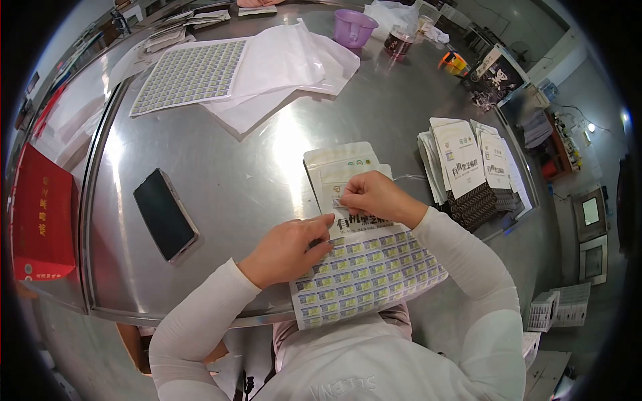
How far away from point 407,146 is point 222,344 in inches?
38.98

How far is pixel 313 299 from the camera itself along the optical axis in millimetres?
274

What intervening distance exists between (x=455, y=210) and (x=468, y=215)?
3.9 centimetres

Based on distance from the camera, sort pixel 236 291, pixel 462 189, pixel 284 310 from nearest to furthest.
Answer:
pixel 236 291, pixel 284 310, pixel 462 189

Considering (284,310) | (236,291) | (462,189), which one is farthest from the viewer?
(462,189)

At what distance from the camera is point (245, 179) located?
33.0cm

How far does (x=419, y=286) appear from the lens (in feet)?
1.032

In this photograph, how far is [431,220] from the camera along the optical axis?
0.784ft

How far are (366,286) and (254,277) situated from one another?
0.168 m

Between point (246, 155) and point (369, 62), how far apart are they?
0.477 m

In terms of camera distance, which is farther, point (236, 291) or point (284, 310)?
point (284, 310)

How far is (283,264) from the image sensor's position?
0.228 m

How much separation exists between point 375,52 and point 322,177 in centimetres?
55.0

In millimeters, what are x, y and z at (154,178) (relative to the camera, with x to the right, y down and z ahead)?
(-307, -52, 288)

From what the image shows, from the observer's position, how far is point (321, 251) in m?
0.270

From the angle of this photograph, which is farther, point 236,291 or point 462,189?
point 462,189

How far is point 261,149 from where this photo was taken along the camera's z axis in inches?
13.72

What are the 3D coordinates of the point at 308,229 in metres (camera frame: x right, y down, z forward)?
(-0.014, 0.029, 0.257)

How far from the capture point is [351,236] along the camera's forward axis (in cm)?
31.3

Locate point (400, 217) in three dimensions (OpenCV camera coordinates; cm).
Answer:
(10.5, 1.5, 25.7)

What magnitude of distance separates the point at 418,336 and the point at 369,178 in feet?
4.351

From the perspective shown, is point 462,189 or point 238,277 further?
point 462,189

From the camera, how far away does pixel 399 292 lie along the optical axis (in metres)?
0.303
